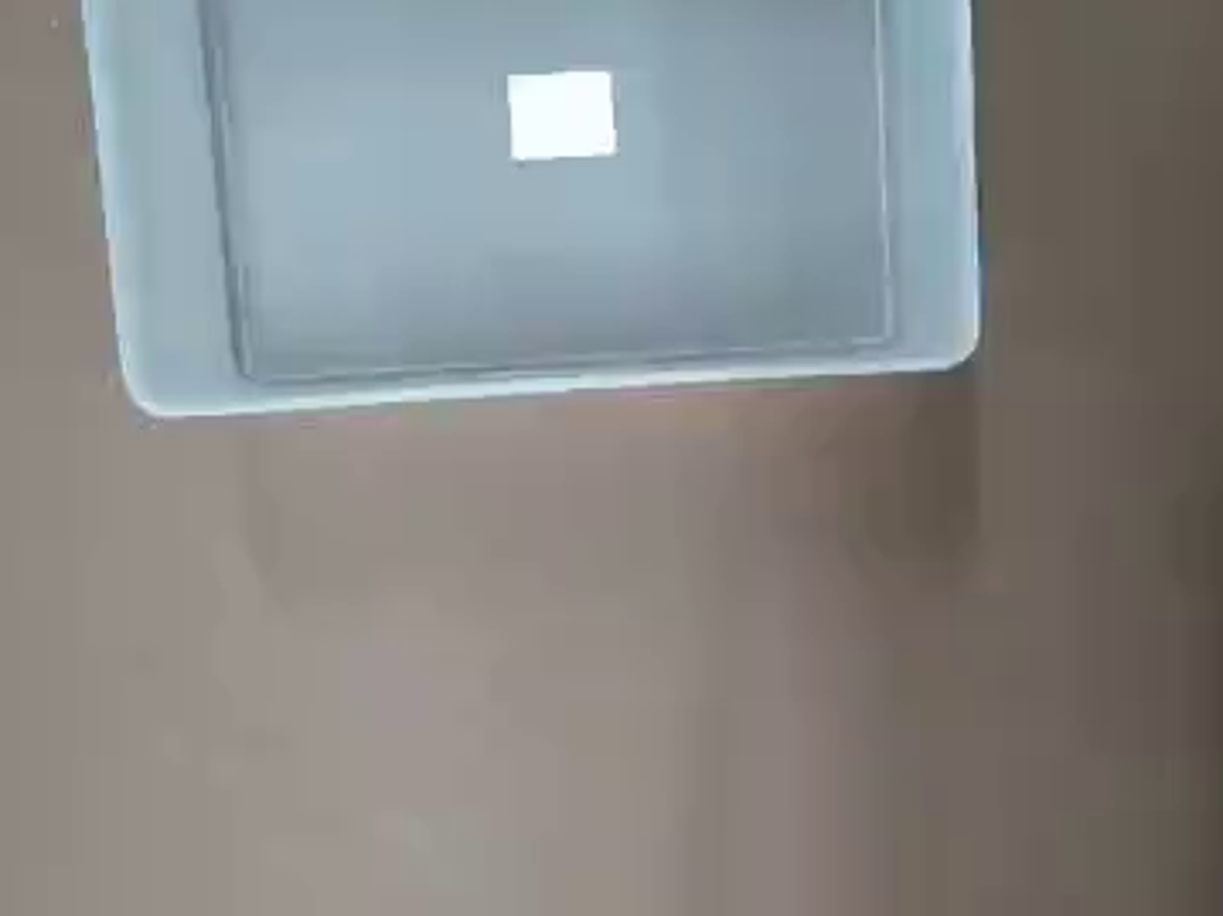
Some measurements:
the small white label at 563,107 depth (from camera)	0.579 m.
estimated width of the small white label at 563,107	0.045 m.
